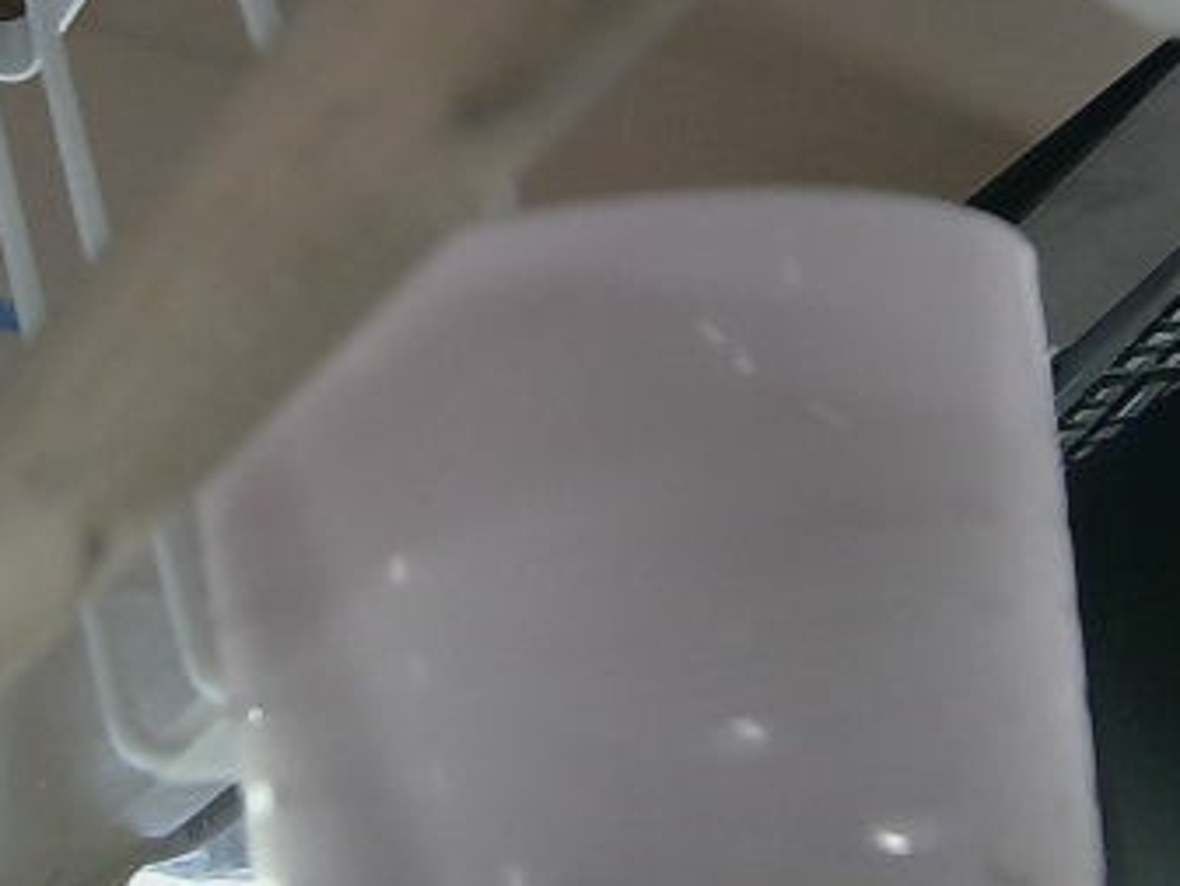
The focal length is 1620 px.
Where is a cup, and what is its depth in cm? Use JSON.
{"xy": [639, 586], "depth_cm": 9.3}
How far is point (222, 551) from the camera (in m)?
0.113
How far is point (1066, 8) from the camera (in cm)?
37.2
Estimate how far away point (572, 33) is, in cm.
7.0
